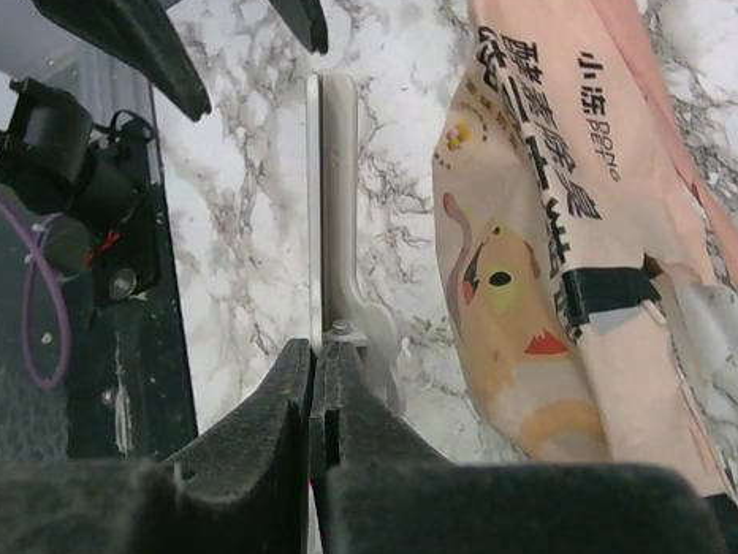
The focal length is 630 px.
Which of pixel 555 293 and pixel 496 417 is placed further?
pixel 496 417

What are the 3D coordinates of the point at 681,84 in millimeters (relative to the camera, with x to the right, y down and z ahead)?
(211, -130, 424)

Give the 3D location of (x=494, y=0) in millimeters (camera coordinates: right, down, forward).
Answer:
(59, -130, 293)

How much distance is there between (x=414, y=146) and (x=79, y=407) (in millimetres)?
356

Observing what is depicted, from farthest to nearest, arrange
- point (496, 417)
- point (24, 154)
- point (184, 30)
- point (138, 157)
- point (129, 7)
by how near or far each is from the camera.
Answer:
point (184, 30), point (138, 157), point (24, 154), point (496, 417), point (129, 7)

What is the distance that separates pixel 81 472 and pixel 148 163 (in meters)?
0.614

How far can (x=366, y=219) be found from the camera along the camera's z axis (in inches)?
19.02

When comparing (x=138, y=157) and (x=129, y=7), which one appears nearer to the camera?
(x=129, y=7)

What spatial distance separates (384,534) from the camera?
0.106ft

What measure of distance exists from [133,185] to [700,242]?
18.97 inches

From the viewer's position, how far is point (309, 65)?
56.9 cm

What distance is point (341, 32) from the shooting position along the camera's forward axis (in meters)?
0.569

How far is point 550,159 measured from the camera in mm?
255

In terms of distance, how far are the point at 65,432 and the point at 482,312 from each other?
394 mm

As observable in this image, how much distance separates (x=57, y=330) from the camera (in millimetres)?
567

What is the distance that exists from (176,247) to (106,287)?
0.076m

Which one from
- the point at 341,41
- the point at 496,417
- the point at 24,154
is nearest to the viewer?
the point at 496,417

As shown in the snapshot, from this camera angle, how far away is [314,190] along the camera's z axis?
0.151 meters

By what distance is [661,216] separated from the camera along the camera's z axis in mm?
287

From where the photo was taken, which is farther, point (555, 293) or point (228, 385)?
point (228, 385)

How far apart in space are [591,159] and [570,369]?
0.317 ft

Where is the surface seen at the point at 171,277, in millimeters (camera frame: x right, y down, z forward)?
(-173, 1, 540)

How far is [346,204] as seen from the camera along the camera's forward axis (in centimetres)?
15.7
